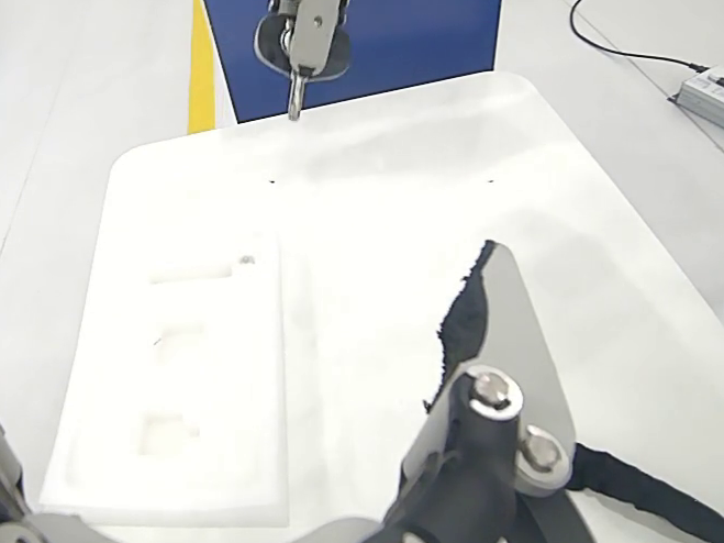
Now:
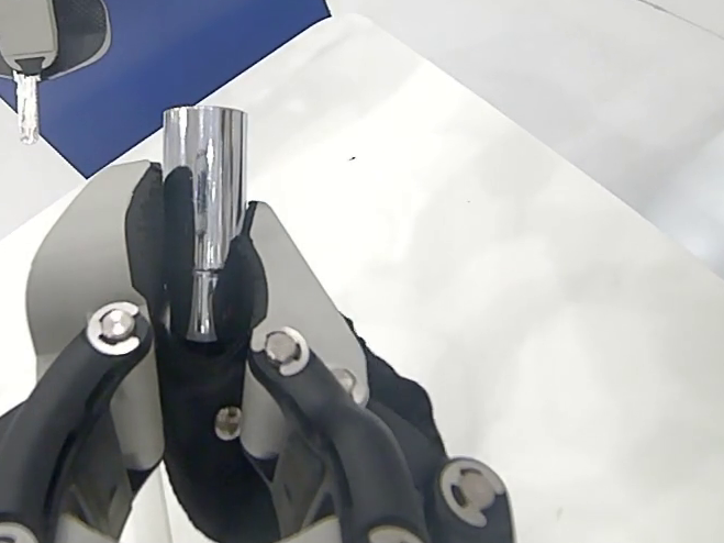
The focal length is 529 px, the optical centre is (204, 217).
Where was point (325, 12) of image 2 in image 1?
[490, 66]
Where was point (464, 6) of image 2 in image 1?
[578, 108]
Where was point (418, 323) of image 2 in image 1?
hidden
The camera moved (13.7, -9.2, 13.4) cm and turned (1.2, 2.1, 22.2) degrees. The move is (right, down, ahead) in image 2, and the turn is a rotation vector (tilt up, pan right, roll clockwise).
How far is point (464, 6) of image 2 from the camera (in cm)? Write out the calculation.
In image 1: (578, 108)
Lens distortion: too large to triangulate
Depth by eye ~ 140.9 cm
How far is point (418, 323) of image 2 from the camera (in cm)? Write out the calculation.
In image 1: hidden, so can't triangulate
Depth by eye ~ 35.9 cm
